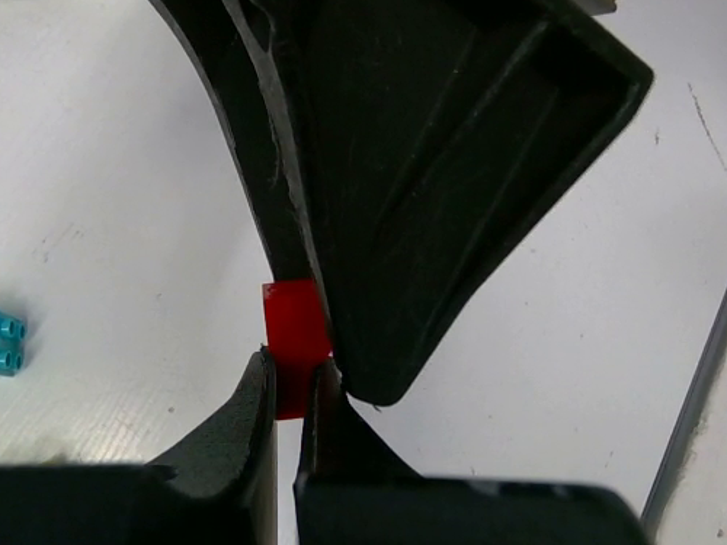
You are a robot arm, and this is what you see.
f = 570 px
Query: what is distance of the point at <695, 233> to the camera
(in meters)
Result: ~0.415 m
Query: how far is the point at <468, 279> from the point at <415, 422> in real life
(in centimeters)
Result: ~23.6 cm
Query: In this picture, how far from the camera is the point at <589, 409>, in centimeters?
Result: ~36.4 cm
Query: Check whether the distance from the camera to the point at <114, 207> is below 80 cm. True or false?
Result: True
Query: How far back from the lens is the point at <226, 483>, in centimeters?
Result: ~6.6 cm
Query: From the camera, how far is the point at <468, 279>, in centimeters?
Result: ~11.4 cm
